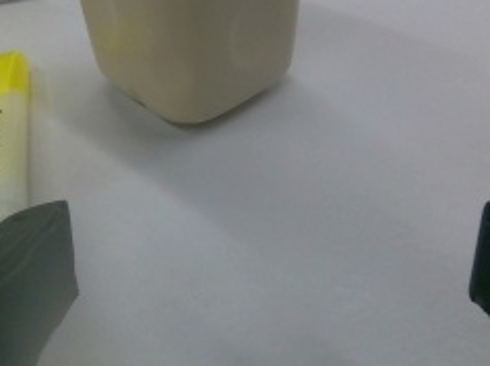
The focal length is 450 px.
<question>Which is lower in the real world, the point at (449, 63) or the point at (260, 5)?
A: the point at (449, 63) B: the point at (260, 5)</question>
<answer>A: the point at (449, 63)</answer>
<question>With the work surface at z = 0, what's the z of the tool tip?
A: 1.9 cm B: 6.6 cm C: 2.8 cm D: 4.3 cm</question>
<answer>D: 4.3 cm</answer>
